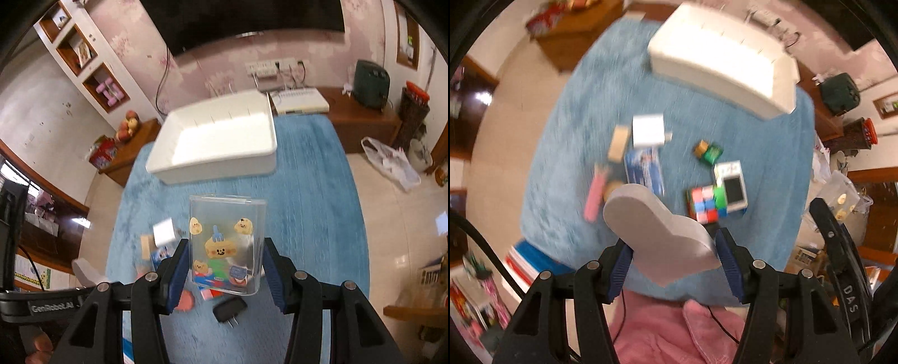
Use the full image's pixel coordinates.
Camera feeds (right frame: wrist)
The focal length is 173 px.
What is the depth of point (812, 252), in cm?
92.4
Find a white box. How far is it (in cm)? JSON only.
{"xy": [648, 130], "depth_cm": 29.3}
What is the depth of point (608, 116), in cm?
31.1
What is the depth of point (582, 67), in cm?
30.1
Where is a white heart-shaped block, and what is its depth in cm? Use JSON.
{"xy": [657, 232], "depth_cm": 9.0}
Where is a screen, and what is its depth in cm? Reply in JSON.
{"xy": [733, 188], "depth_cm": 31.9}
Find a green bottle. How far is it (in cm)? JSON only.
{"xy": [709, 151], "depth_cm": 29.9}
